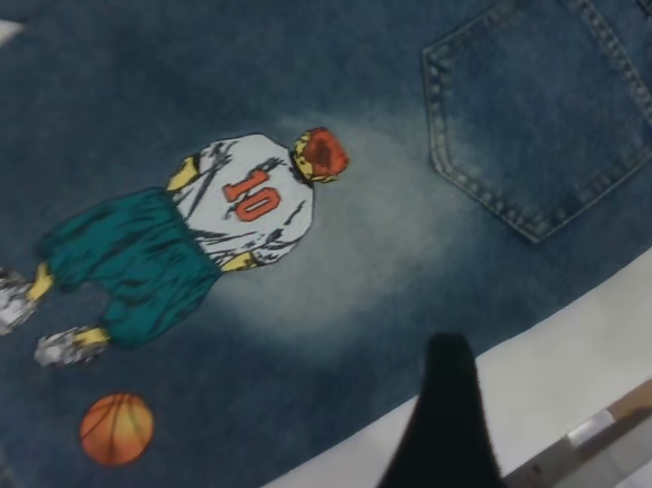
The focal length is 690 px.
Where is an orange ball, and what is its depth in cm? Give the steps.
Pixel: (116, 426)
Endpoints: (93, 405), (141, 453)
Size in the image = √((141 - 93)² + (453 - 405)²) = 68 px
True size ≈ 2.5 cm
Depth = focal length · true size / size in the image = 690 · 2.5 / 68 = 25.4 cm
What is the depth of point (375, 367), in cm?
29.2
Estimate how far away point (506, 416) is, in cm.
30.4
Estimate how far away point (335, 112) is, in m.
0.30
